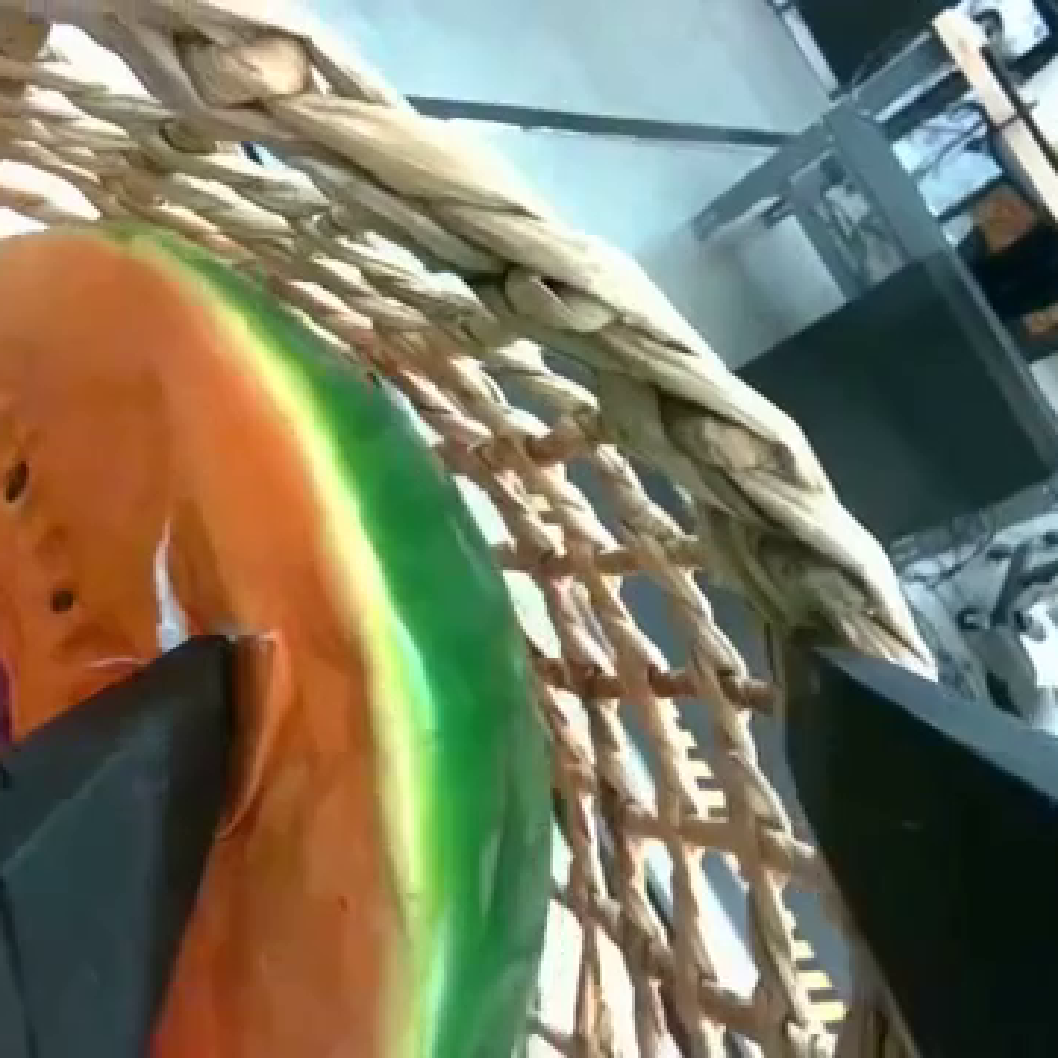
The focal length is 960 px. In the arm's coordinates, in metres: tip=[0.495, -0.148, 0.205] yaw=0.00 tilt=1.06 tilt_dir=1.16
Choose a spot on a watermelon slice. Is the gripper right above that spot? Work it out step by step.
Watermelon slice: pixel (274, 636)
Spot straight below the gripper: (525, 691)
Offset right in the image ~ -0.029 m
Offset up in the image ~ 0.001 m
Image right, in the arm's axes = (cos(yaw), sin(yaw)) = (cos(0.00), sin(0.00)) = (1.000, 0.000)
Image up, in the arm's axes = (-sin(yaw), cos(yaw)) = (0.000, 1.000)
Move = offset right * image right + offset up * image up = -0.029 * (1.000, 0.000) + 0.001 * (0.000, 1.000) = (-0.029, 0.001) m
New position = tip + move = (0.495, -0.148) + (-0.029, 0.001) = (0.466, -0.147) m
Length of the move = sqrt((-0.029)**2 + 0.001**2) = 0.029 m
Lined up (within 0.02 m)? 0.029 >= 0.02, so no
